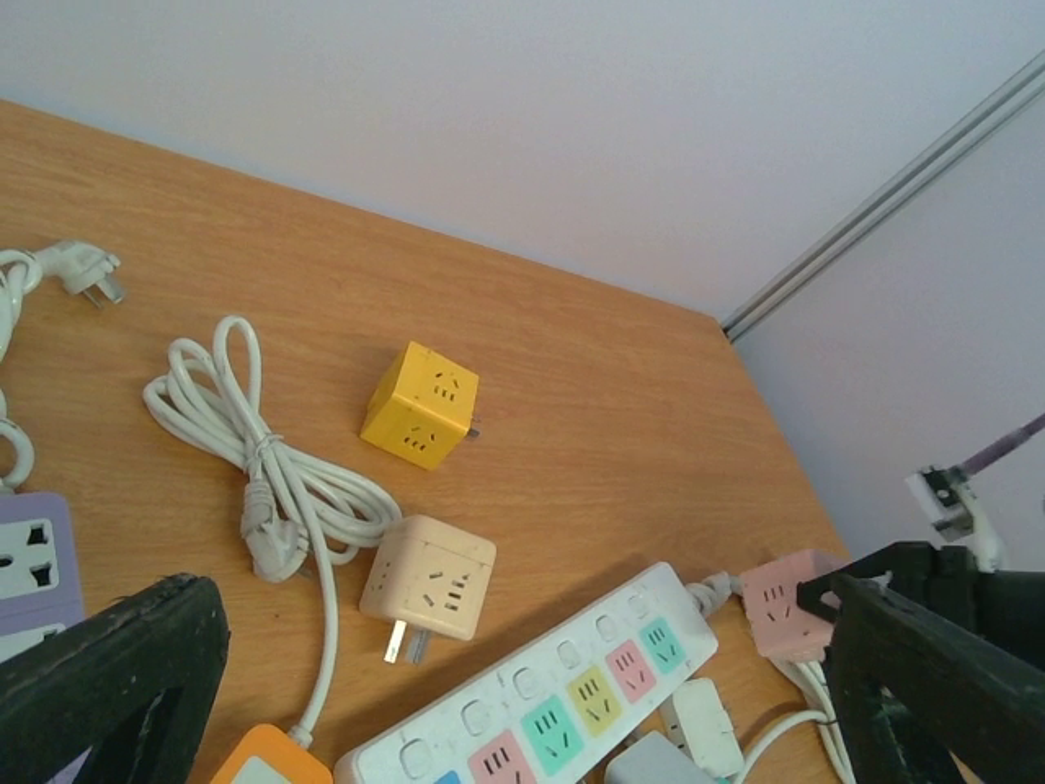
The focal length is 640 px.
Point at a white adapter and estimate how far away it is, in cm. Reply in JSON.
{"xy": [430, 575], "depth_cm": 35.1}
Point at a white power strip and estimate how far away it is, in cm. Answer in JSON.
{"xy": [539, 717], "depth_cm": 37.2}
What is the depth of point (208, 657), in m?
0.091
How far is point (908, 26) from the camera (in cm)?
62.1
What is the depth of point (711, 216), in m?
0.772
